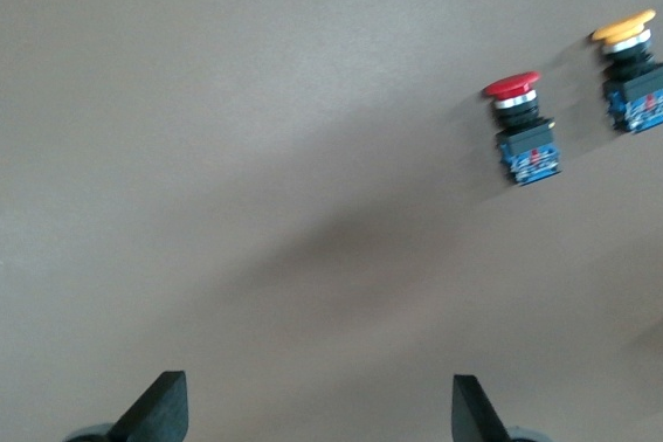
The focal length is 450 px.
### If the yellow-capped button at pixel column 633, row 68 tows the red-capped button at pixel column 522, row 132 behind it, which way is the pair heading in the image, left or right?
right

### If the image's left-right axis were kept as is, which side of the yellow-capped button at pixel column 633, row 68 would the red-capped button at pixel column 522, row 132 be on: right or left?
left

